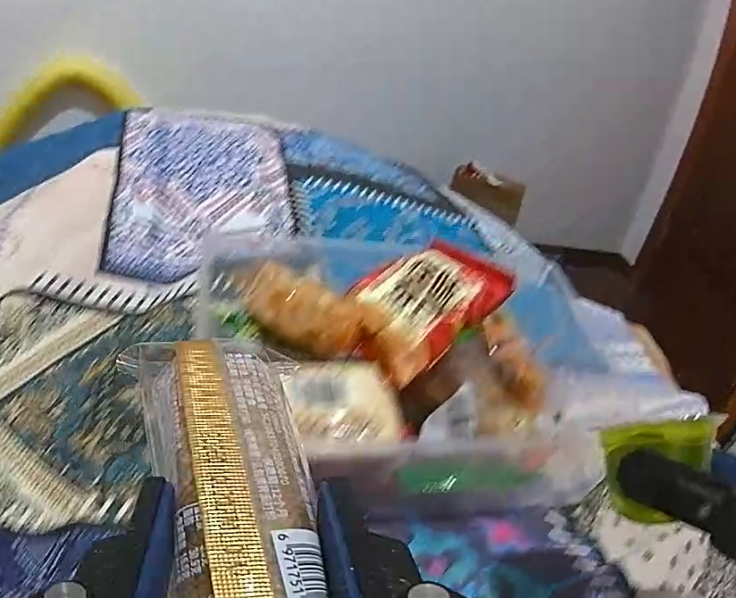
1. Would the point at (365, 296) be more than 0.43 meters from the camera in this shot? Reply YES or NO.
NO.
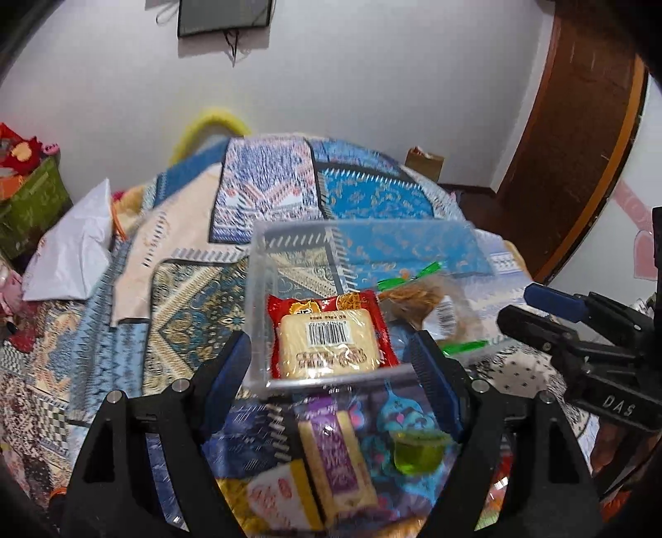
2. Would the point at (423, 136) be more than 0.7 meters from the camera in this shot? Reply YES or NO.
YES.
